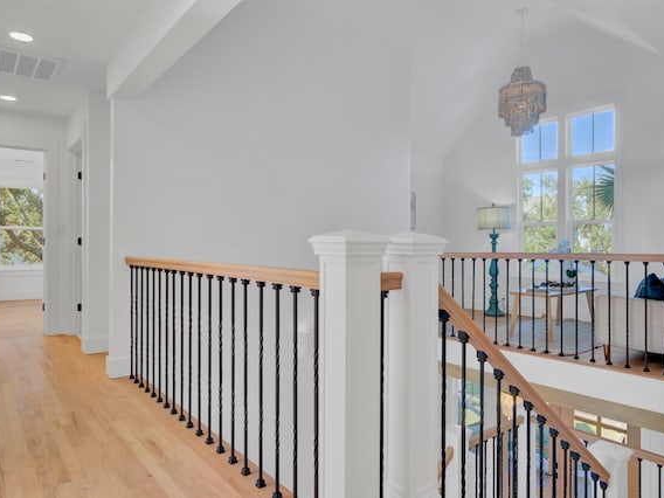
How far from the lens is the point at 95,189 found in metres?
4.23

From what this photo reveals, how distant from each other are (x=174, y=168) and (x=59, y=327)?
274 centimetres

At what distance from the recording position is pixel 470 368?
4823 mm

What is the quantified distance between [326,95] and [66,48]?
2.22 metres

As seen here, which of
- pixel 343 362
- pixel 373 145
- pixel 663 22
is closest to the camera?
pixel 343 362

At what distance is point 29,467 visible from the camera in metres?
2.05

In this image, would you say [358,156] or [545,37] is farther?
[545,37]

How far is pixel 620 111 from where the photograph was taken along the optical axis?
5.69 m

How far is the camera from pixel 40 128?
16.4 feet

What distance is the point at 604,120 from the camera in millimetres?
5910

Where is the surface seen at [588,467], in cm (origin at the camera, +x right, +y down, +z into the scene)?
(143, 121, 262)

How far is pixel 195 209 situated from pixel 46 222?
8.02 ft

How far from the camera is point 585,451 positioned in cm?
243

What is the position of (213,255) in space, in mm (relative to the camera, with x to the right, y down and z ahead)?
(-964, 52, 3765)

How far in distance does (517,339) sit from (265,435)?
284 centimetres

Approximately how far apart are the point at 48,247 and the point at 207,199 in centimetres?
248

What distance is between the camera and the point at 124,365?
346cm

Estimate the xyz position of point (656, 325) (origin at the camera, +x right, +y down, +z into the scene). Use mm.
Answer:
(2514, 594, 3657)

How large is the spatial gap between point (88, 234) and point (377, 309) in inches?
145

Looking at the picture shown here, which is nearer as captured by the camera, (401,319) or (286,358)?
(401,319)

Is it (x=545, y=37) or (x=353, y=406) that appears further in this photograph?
(x=545, y=37)

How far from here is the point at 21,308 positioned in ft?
22.8

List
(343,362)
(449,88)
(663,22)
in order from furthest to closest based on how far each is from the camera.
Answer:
(449,88), (663,22), (343,362)
